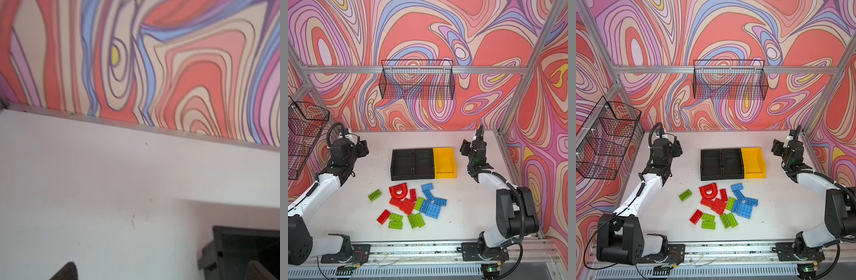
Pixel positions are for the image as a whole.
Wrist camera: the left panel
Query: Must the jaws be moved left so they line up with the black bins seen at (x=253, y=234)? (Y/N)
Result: N.
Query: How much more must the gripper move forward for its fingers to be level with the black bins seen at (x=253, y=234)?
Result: Around 14.0 centimeters.
